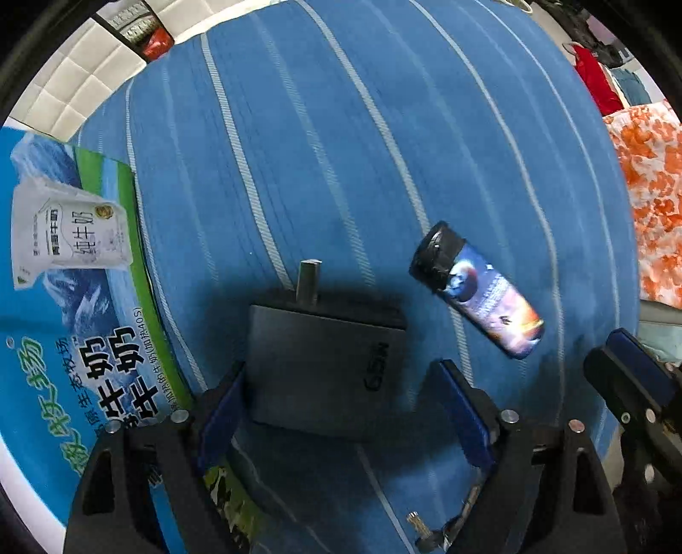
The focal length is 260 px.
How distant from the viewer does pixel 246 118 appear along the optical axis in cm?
10.2

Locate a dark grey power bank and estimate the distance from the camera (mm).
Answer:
(324,367), 97 mm

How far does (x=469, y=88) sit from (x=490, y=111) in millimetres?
17

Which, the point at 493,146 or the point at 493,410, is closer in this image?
the point at 493,410

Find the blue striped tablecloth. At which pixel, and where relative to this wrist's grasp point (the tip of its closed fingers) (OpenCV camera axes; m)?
(341,149), offset (0.000, -0.097, -0.026)

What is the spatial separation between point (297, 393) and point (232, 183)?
0.318 ft

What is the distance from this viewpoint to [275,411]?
9.9cm

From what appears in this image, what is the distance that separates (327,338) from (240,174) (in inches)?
3.26

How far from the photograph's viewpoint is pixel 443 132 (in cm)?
10.1

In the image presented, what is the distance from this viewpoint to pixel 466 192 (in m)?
0.105

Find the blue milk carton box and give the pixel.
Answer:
(73, 307)

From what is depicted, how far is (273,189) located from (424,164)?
68 mm

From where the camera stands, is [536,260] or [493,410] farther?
[536,260]

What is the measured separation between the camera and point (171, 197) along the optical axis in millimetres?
108

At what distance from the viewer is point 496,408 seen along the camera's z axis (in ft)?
0.235

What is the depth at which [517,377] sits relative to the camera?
0.383 ft

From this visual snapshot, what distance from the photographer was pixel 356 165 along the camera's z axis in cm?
10.5

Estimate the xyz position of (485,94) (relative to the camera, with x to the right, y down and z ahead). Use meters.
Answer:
(0.077, -0.105, 0.095)

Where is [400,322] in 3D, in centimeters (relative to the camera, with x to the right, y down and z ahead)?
(2.2, 1.2, 9.6)
